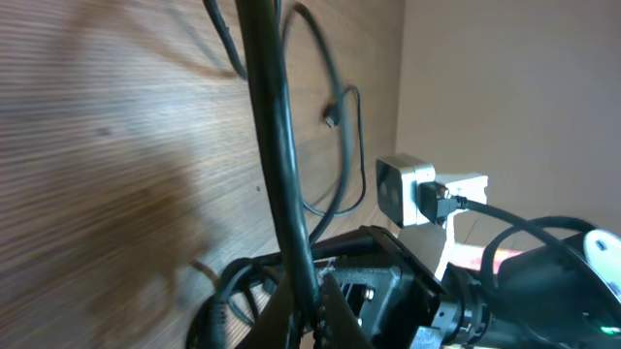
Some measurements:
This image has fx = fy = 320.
Tell which is farther away: pixel <545, 148> or pixel <465, 219>. Format: JSON Answer: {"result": "pixel <465, 219>"}
Quick one: pixel <177, 55> or pixel <480, 47>, which is farther out from the camera? Format: JSON Answer: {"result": "pixel <480, 47>"}
Tell me if pixel <17, 20> is beyond 5.7cm from the camera. Format: JSON Answer: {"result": true}
How far back from pixel <143, 179> is pixel <234, 209> along the optical axis? [cm] A rough figure will do. Format: JSON Answer: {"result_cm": 8}
